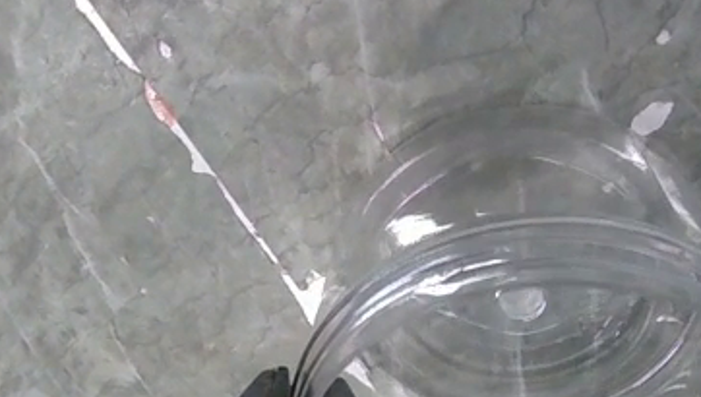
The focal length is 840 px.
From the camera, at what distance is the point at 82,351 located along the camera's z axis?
20.9cm

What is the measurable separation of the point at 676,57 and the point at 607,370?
72mm

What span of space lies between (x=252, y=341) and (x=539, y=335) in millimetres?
68

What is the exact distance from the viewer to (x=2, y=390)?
0.218 metres

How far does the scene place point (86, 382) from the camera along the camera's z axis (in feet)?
0.700

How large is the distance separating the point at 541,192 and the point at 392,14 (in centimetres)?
4.7

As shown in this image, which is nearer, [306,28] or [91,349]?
[306,28]

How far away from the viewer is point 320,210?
0.183 m

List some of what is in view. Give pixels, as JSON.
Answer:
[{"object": "empty clear round jar", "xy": [566, 337]}]

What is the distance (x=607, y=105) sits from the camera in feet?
0.539

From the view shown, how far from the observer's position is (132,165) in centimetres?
18.5

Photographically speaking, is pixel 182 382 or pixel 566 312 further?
pixel 182 382

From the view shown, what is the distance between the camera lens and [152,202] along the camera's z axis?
7.39 inches

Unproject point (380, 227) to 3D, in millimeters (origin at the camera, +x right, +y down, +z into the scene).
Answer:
(6, 7, 182)

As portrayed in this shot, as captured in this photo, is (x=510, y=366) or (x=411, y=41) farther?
(x=510, y=366)

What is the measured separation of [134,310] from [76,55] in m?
0.062

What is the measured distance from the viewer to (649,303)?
18.1 cm

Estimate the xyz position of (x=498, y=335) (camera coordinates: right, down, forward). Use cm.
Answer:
(3.4, 3.2, 18.9)
